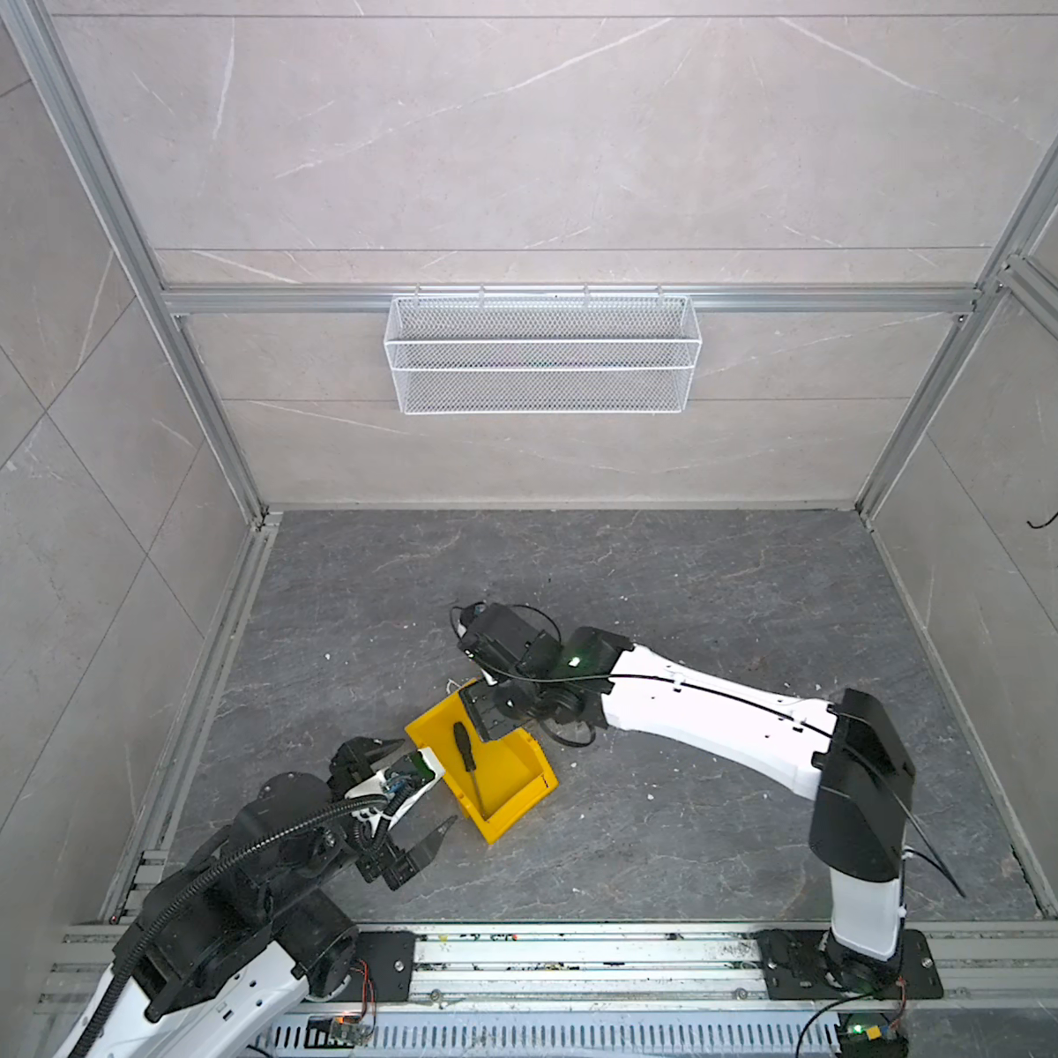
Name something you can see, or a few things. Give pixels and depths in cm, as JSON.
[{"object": "white wire mesh basket", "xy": [454, 351], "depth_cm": 92.4}]
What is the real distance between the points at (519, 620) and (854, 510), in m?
0.921
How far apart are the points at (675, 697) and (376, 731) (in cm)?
55.9
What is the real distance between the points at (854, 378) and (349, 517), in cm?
92.6
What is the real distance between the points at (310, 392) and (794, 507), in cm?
92.7
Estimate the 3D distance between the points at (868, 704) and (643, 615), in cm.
59.3
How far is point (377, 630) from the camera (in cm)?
106.2
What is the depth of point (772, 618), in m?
1.080
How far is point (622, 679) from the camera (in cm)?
55.4
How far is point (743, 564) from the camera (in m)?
1.153
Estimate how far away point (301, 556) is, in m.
1.164
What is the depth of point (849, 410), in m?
1.115
